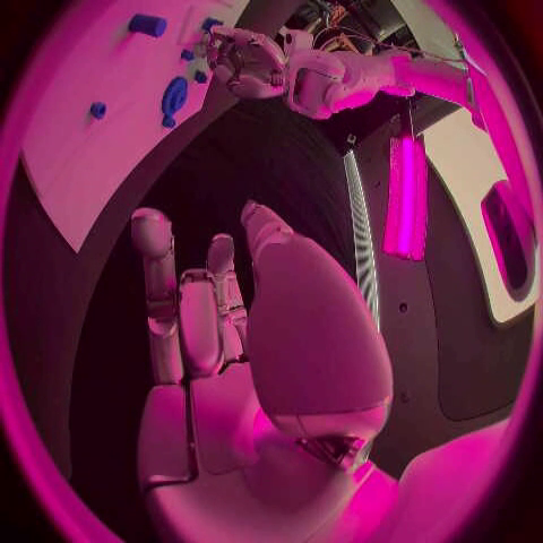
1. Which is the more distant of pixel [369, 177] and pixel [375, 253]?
pixel [369, 177]
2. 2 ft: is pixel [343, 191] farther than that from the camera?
yes
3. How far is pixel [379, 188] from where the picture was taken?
roughly 4.9 ft
